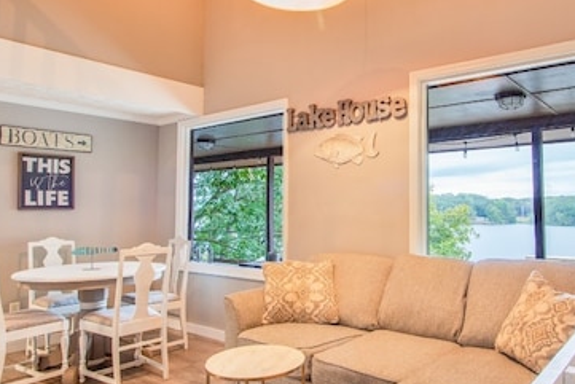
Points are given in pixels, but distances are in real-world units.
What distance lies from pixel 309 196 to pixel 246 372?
7.24ft

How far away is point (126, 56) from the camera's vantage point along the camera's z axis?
4879mm

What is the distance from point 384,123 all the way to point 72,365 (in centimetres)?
305

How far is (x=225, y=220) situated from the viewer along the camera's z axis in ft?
17.7

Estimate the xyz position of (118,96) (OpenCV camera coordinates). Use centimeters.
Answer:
(-159, -92, 477)

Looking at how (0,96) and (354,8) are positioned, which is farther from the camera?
(0,96)

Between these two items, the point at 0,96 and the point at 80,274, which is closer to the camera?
the point at 80,274

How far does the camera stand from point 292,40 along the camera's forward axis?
427 centimetres

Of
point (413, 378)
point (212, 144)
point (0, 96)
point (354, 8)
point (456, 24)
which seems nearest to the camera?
point (413, 378)

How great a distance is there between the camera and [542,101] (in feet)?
13.1

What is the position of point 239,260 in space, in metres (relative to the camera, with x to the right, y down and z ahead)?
(-0.47, 0.72, 5.07)

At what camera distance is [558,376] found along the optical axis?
37.1 inches

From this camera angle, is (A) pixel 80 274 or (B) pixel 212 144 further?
(B) pixel 212 144

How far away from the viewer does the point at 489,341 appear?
2518 mm

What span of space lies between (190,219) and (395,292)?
3.05 meters

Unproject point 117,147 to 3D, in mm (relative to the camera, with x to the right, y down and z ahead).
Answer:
(-1829, -496, 5459)

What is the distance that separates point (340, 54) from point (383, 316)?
2129mm

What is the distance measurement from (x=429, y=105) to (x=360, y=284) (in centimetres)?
143

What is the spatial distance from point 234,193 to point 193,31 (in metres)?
1.82

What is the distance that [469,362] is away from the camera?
228cm

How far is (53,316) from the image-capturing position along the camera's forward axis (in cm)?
379

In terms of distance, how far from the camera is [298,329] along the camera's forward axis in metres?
3.11

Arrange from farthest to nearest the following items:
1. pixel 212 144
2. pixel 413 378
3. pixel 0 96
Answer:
1. pixel 212 144
2. pixel 0 96
3. pixel 413 378
